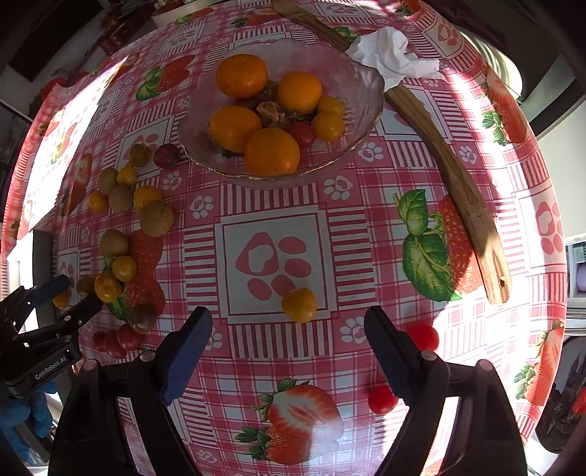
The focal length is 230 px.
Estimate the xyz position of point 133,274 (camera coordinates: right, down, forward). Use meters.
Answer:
(-0.121, 0.019, 0.146)

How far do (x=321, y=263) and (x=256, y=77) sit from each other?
0.431ft

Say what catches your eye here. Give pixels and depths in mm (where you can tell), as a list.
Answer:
- glass bowl [366, 92]
- small yellow fruit [299, 305]: 124 mm

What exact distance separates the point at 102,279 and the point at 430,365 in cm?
21.7

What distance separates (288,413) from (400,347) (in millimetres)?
102

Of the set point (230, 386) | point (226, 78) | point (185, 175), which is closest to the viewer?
point (226, 78)

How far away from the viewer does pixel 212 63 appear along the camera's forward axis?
180mm

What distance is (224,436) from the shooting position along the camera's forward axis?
0.129 metres

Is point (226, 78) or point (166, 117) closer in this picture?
point (226, 78)

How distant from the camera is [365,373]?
0.416 ft

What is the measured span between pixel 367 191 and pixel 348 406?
0.149 meters

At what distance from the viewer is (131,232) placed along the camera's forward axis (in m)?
0.160

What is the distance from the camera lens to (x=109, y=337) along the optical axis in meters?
0.133

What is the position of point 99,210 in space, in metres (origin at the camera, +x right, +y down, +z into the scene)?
(-0.181, -0.038, 0.159)

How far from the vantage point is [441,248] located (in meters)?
0.131

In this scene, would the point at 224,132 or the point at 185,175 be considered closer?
the point at 224,132

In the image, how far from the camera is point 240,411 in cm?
13.2

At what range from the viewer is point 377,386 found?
125 mm
